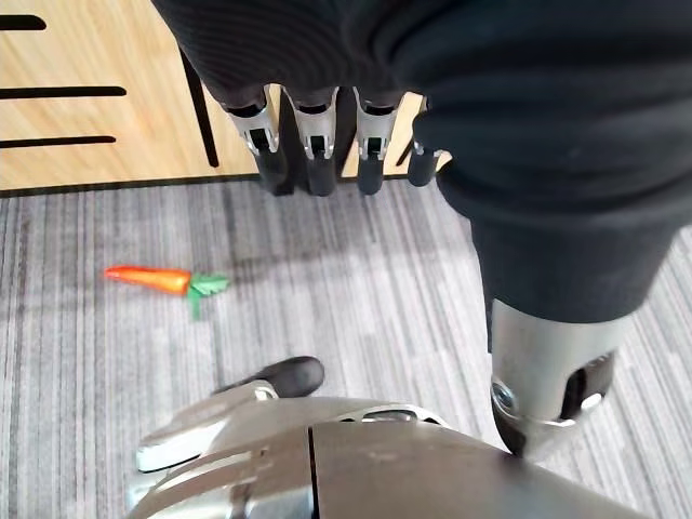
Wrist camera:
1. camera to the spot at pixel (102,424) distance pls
It's about 19.9 in away.
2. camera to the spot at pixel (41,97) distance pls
It's about 15.1 in away.
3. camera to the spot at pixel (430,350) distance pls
It's about 24.9 in away.
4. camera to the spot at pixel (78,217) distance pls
It's about 23.1 in away.
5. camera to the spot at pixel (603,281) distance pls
It's about 2.5 in away.
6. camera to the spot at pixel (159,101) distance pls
It's about 16.7 in away.
